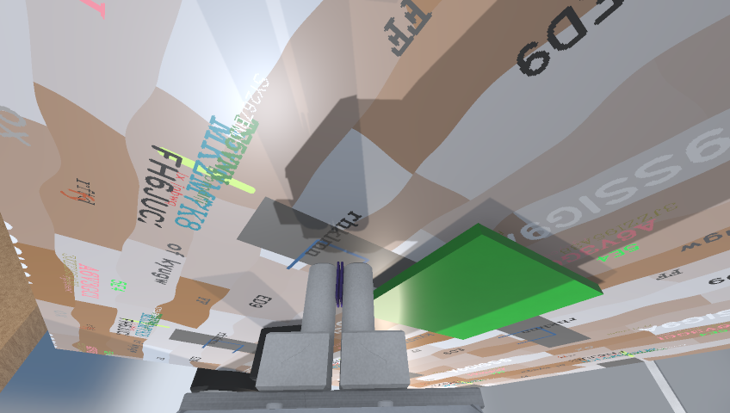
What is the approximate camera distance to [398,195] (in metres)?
0.108

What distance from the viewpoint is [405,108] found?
0.263ft

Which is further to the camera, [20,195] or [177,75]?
[20,195]

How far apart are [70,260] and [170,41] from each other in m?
0.153

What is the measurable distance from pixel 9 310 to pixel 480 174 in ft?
6.275

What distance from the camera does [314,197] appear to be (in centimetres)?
10.9

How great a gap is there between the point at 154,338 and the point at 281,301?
16.2 cm

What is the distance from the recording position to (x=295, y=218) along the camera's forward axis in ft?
0.390

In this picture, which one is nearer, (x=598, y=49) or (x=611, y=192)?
(x=598, y=49)

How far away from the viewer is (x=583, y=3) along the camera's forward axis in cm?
6.1

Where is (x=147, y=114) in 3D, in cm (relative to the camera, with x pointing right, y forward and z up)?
(-6.6, 8.2, 2.8)

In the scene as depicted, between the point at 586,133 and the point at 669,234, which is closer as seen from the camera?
the point at 586,133

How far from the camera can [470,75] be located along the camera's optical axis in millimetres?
73

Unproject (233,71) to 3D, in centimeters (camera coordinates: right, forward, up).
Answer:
(-3.5, 7.3, 3.6)

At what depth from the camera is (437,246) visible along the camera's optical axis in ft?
0.439

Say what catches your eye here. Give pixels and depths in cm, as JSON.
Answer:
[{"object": "tile", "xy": [479, 286], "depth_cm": 15.2}]

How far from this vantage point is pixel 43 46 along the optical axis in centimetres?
6.8

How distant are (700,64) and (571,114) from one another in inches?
1.14
